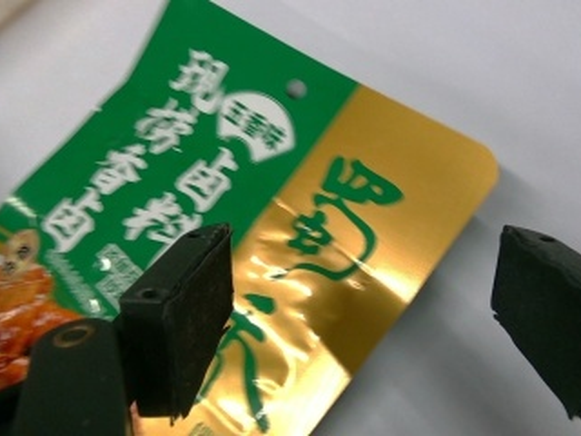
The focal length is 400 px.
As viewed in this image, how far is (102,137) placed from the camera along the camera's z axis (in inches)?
7.20

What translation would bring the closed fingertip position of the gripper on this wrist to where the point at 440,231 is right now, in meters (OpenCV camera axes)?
(0.033, -0.002, 0.021)

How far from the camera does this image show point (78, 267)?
160 mm

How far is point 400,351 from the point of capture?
0.13 metres

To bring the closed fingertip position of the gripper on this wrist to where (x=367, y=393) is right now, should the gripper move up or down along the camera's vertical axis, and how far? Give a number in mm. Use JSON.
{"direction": "down", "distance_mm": 51}

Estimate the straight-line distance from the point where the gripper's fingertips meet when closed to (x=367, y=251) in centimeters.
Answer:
2.7

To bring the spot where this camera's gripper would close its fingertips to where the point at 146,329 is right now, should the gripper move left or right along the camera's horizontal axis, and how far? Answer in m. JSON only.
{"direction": "left", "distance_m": 0.042}

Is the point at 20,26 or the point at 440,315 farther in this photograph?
the point at 20,26

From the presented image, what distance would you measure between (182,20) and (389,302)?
0.16 metres

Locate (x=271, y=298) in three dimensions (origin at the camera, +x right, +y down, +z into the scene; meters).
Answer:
(-0.006, 0.028, 0.140)

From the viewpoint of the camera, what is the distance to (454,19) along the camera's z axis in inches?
6.52

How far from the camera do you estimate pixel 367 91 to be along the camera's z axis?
15.6 cm

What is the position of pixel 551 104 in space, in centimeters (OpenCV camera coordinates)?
(9.8, -4.3, 14.0)

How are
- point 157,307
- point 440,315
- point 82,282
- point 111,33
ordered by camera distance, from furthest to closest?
point 111,33 > point 82,282 > point 440,315 > point 157,307

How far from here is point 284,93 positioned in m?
0.16

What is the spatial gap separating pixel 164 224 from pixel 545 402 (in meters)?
0.14

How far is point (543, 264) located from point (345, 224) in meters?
0.07

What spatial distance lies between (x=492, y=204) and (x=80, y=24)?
243mm

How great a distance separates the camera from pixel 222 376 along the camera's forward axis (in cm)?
13.6

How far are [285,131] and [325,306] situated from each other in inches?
2.78

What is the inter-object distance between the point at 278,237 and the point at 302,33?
10.4cm

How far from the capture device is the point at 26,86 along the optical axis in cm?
23.0

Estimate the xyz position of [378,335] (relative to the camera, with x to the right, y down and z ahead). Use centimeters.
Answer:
(2.9, 3.9, 12.8)

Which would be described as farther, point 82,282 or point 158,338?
point 82,282

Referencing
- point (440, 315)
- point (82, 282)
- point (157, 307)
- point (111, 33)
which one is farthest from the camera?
point (111, 33)

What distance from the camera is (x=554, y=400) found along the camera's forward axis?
0.11m

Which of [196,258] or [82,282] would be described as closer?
[196,258]
